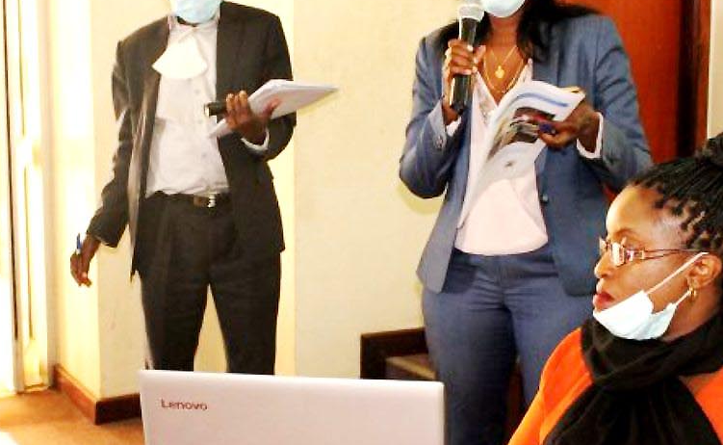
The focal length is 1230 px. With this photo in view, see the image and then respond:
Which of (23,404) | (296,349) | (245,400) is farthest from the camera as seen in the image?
(23,404)

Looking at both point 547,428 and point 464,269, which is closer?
point 547,428

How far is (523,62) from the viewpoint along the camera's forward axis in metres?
2.52

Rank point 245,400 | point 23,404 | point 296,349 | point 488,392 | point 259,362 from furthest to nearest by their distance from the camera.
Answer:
point 23,404 > point 296,349 > point 259,362 > point 488,392 > point 245,400

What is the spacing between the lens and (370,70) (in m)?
3.79

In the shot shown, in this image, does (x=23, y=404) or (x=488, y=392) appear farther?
(x=23, y=404)

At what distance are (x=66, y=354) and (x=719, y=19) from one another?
125 inches

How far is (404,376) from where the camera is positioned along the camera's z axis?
3808mm

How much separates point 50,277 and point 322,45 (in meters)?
1.60

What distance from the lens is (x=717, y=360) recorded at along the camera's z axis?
1.57m

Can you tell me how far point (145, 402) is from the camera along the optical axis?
152cm

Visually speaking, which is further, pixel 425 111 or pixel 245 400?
pixel 425 111

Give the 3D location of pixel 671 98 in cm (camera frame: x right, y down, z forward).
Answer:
(128, -51, 522)

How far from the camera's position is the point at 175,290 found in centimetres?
309

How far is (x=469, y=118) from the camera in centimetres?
250

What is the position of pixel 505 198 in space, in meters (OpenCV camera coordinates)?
(0.28, -0.05, 2.44)

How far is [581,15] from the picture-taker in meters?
2.49

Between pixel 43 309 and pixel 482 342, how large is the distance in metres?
2.65

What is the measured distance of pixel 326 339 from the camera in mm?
3816

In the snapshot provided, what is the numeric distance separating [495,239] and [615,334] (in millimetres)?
809

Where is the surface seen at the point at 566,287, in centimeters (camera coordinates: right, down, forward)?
(39, 12, 239)

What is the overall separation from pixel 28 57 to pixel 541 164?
2686 millimetres

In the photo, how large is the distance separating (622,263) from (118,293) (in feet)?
9.83
